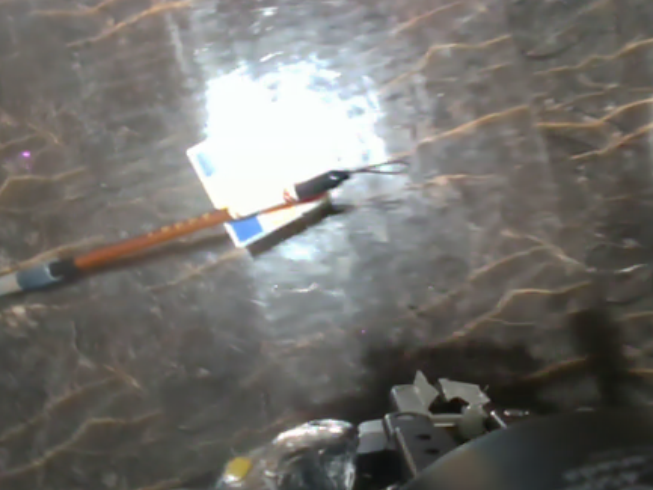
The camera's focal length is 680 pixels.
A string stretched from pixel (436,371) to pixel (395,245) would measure 3.0 inches.
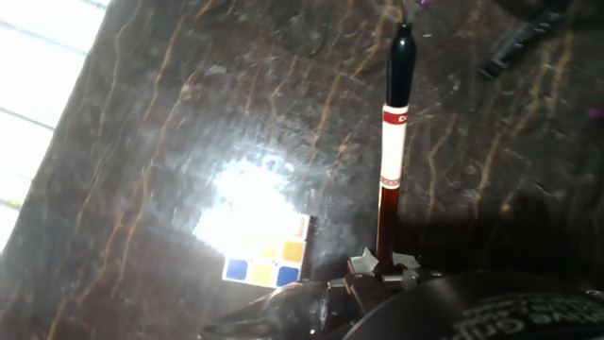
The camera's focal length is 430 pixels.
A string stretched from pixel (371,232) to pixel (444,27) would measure 7.5 inches.
